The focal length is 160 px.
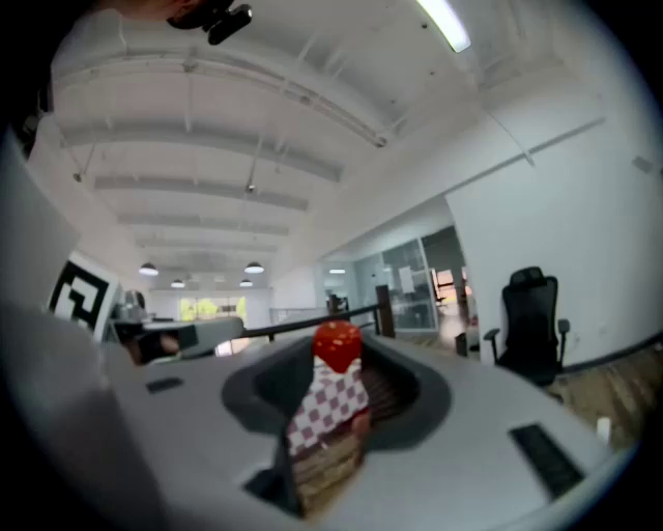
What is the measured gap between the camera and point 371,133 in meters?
1.750

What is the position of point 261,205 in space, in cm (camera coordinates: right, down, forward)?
(-182.5, -138.9, 347.5)

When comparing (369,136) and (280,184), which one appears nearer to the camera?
(369,136)

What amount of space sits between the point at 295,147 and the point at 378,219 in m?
1.765

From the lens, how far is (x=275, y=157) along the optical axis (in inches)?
85.73

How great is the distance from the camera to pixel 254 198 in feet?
10.120

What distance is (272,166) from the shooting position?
2.472m

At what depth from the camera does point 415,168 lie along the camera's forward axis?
159.2cm

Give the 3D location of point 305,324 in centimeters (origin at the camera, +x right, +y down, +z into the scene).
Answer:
(-28.5, 56.6, 136.1)

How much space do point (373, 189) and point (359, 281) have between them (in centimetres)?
316.6

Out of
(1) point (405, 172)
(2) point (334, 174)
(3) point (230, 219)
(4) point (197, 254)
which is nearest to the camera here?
(1) point (405, 172)

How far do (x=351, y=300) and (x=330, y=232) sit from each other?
8.196ft

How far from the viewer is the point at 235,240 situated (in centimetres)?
465.4

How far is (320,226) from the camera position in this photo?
3.262 meters

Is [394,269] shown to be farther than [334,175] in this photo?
Yes

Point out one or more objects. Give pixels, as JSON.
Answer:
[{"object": "red strawberry", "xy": [337, 345]}]

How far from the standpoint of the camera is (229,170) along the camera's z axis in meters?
2.408

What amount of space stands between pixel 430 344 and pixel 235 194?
4918 mm
